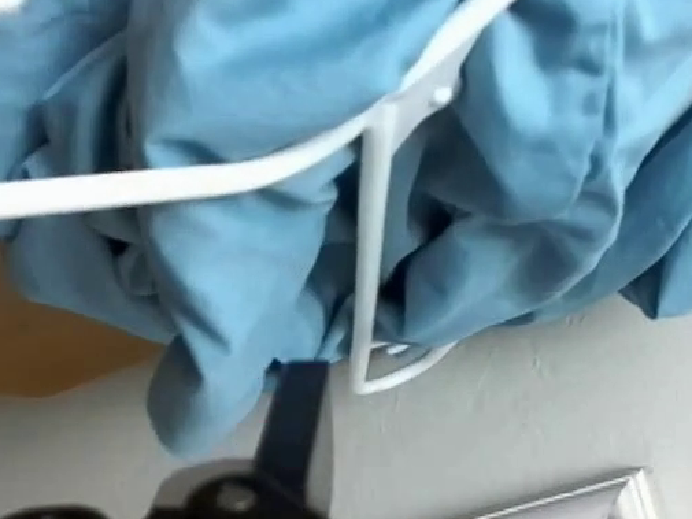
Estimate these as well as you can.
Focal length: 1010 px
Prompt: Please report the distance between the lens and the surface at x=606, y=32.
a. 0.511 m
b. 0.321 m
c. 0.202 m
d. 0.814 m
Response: c

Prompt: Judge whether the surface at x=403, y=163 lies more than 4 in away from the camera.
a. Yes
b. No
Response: a

